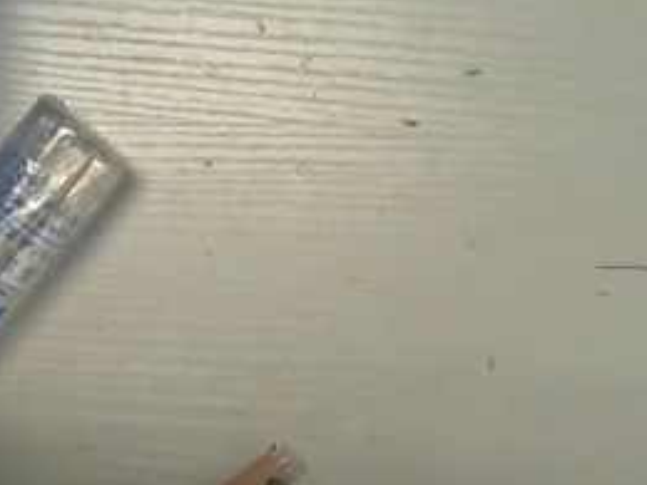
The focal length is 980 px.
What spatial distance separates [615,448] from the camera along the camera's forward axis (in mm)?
298

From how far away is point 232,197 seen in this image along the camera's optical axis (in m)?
0.297

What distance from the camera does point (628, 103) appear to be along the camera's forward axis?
0.985 feet

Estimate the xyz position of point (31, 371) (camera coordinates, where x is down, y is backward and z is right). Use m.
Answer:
(0.039, -0.293, -0.091)

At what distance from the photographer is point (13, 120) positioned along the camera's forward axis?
29.5cm

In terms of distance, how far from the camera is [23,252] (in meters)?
0.271

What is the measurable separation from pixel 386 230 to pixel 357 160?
0.072ft

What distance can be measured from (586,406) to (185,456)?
0.119 meters

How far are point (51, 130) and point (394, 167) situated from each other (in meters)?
0.100

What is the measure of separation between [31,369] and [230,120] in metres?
0.097

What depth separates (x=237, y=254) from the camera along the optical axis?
296 millimetres

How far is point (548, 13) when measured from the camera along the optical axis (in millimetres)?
300

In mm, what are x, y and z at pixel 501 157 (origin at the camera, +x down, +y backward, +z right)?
(-23, -299, 49)

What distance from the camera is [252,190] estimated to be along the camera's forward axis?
0.297m

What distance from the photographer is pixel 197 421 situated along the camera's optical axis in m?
0.295

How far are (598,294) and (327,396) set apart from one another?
82 millimetres

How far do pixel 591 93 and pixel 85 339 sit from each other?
0.530 ft

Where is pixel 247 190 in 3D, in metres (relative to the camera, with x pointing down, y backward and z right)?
(-0.015, -0.297, -0.023)
